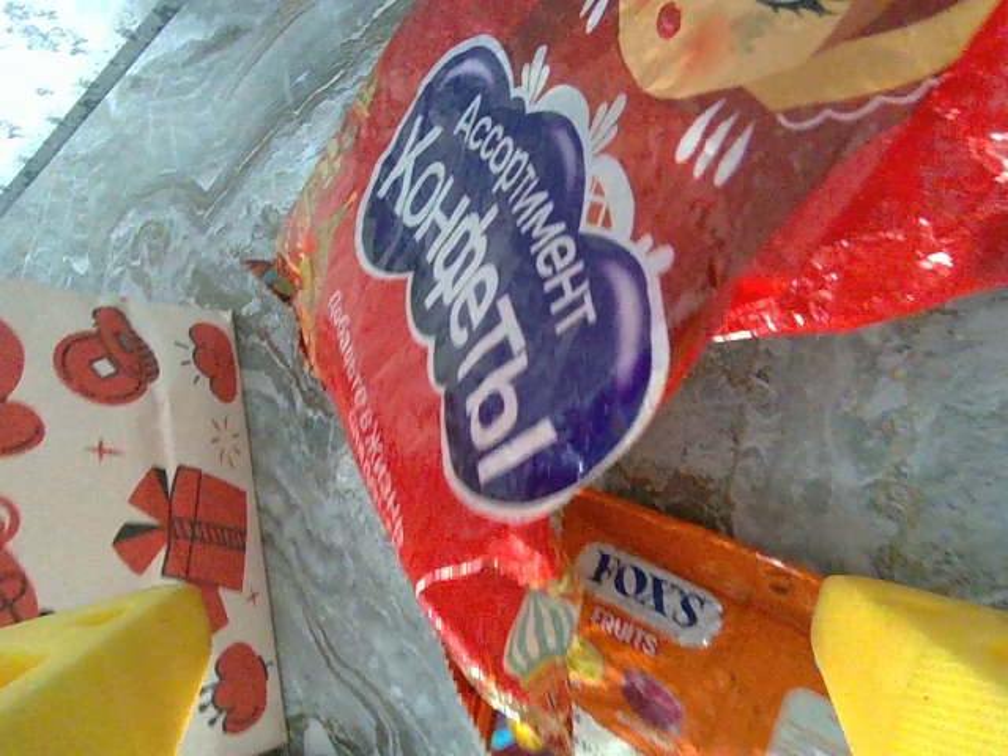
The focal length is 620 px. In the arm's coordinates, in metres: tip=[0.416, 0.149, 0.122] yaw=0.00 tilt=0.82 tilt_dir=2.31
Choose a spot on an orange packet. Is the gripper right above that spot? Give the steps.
Orange packet: pixel (690, 662)
Where the gripper would land: (699, 543)
Offset right in the picture ≈ -0.002 m
Offset up in the picture ≈ -0.029 m
Picture right, in the arm's axes = (cos(yaw), sin(yaw)) = (cos(0.00), sin(0.00)) = (1.000, 0.000)
Picture up, in the arm's axes = (-sin(yaw), cos(yaw)) = (0.000, 1.000)
Move = offset right × picture right + offset up × picture up = -0.002 × (1.000, 0.000) + (-0.029) × (0.000, 1.000) = (-0.002, -0.029) m
Target = tip + move = (0.416, 0.149) + (-0.002, -0.029) = (0.414, 0.120) m
Distance to move = √((-0.002)² + (-0.029)²) = 0.029 m
Lined up (within 0.02 m)? 0.029 ≥ 0.02, so no
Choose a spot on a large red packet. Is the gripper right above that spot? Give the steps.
Large red packet: pixel (526, 224)
Where the gripper would land: (699, 543)
Offset right in the picture ≈ -0.002 m
Offset up in the picture ≈ 0.065 m
Picture right, in the arm's axes = (cos(yaw), sin(yaw)) = (cos(0.00), sin(0.00)) = (1.000, 0.000)
Picture up, in the arm's axes = (-sin(yaw), cos(yaw)) = (0.000, 1.000)
Move = offset right × picture right + offset up × picture up = -0.002 × (1.000, 0.000) + 0.065 × (0.000, 1.000) = (-0.002, 0.065) m
Target = tip + move = (0.416, 0.149) + (-0.002, 0.065) = (0.414, 0.214) m
Distance to move = √((-0.002)² + 0.065²) = 0.065 m
Lined up (within 0.02 m)? 0.065 ≥ 0.02, so no
